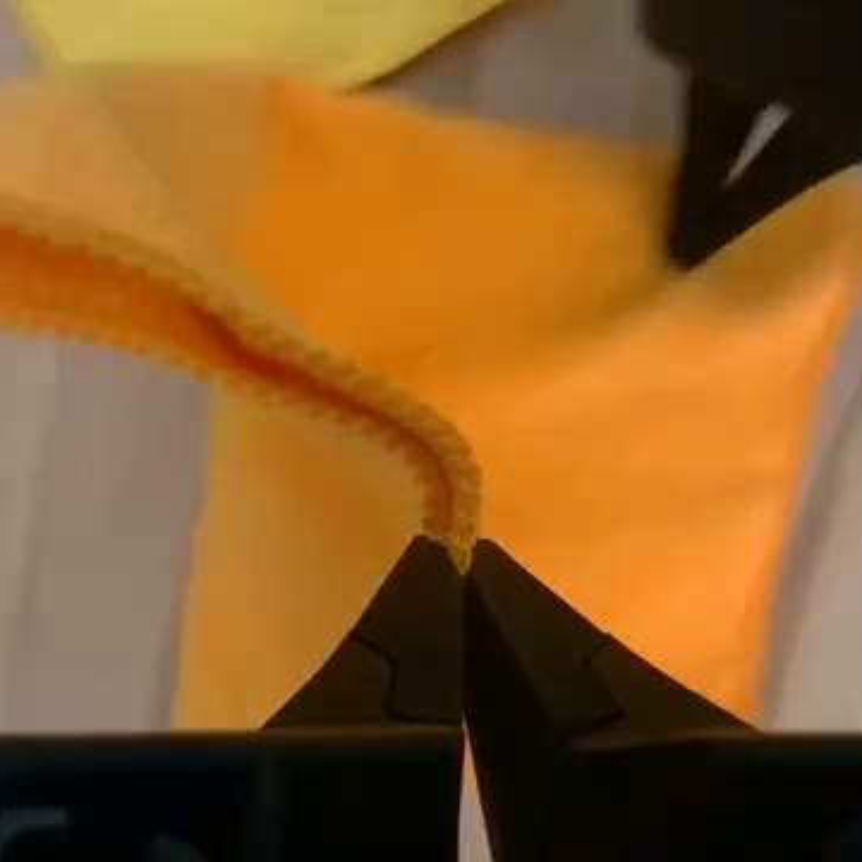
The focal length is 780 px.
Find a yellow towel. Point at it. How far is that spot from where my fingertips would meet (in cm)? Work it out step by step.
Where the fingertips would meet: at (472, 568), depth: about 10.9 cm
Yellow towel: at (322, 39), depth: about 20.6 cm
Ahead = object depth - fingertip depth = 20.6 - 10.9 = 9.7 cm
Right of the fingertips: about -3.0 cm
Down from the fingertips: about -12.4 cm
Total distance = sqrt(ahead^2 + right^2 + down^2) = sqrt(9.7^2 + (-3.0)^2 + (-12.4)^2) = 16.0 cm
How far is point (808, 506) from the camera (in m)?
0.236
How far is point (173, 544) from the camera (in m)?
0.232
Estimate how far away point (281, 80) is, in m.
0.209
